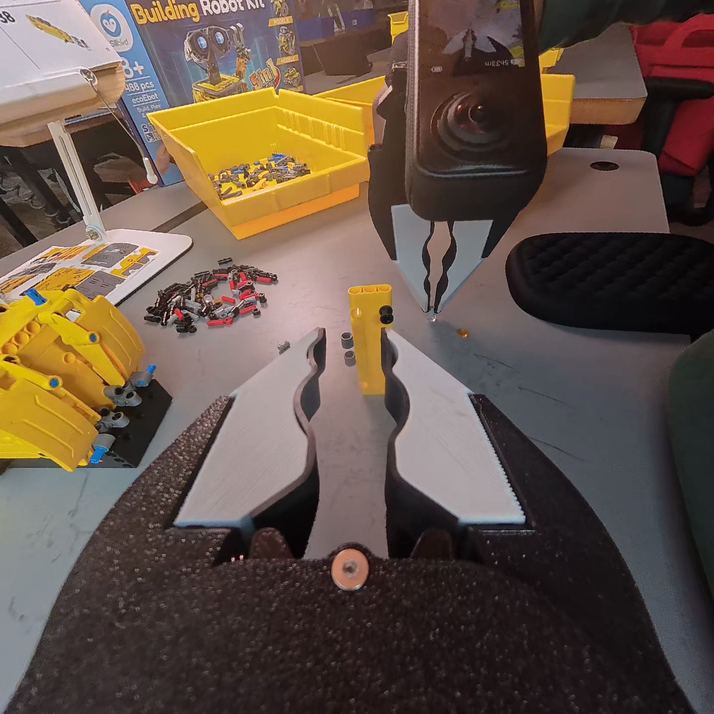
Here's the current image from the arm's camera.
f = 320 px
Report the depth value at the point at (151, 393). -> 227 mm.
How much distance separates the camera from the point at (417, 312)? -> 292 mm.
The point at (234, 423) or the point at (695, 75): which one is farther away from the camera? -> The point at (695, 75).
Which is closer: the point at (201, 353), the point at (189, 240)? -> The point at (201, 353).
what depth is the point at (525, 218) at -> 387 mm.
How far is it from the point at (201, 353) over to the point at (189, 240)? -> 221 mm.
